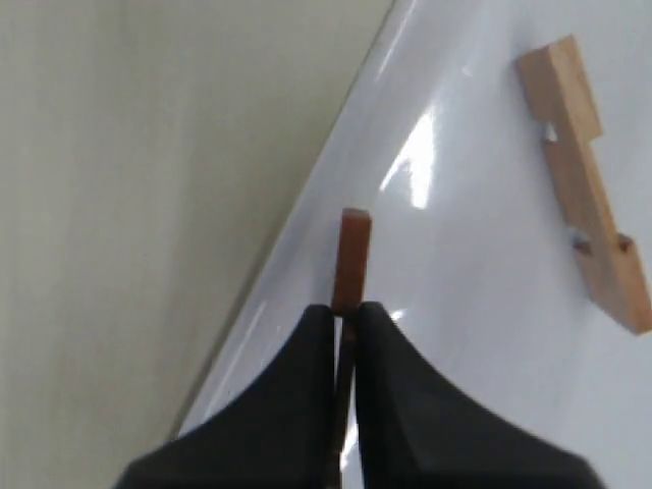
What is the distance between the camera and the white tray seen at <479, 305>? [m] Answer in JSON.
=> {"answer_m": 0.155}
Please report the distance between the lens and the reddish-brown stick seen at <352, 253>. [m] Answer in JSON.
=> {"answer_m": 0.119}
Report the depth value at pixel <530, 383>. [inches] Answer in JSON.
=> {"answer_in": 6.3}
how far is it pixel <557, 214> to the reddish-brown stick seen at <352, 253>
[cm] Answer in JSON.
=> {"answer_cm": 7.1}
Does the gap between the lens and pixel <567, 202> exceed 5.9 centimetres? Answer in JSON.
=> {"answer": true}
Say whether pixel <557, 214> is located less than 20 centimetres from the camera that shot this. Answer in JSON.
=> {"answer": true}
